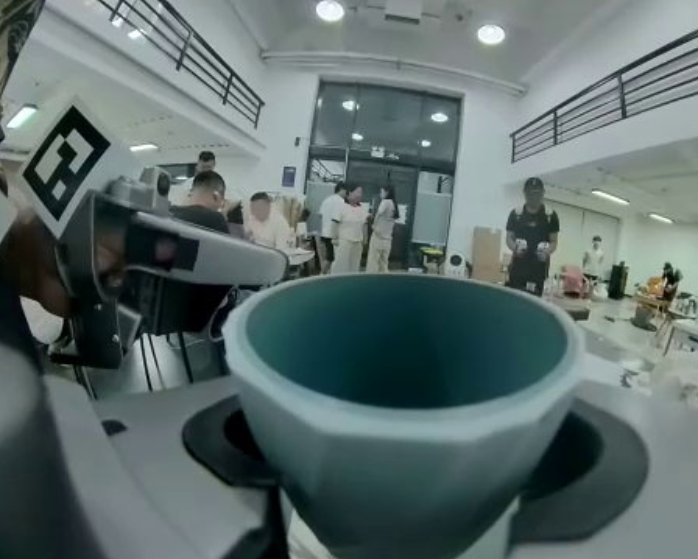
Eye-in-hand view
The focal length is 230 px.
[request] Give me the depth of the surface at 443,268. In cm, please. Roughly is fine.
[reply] Approximately 314 cm.
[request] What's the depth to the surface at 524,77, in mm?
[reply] Approximately 3163 mm.
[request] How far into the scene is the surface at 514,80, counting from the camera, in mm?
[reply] Approximately 3369 mm.
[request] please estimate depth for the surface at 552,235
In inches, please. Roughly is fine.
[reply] Approximately 52 in.
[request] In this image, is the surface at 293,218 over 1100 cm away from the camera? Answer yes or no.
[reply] No.
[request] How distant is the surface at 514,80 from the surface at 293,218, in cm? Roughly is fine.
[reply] Approximately 594 cm.
